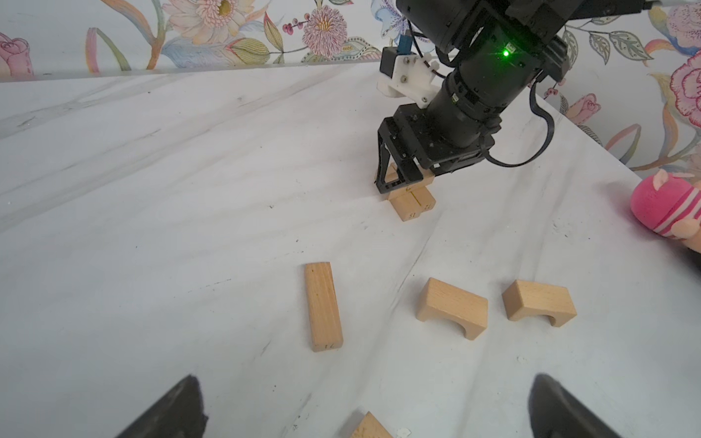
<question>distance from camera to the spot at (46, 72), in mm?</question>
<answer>482</answer>
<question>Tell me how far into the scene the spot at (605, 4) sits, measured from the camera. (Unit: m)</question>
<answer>0.192</answer>
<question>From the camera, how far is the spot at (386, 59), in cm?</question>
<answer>36.6</answer>
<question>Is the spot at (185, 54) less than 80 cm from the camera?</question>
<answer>yes</answer>
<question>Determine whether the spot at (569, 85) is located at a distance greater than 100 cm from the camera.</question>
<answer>no</answer>
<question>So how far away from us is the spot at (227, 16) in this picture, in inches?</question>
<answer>20.9</answer>
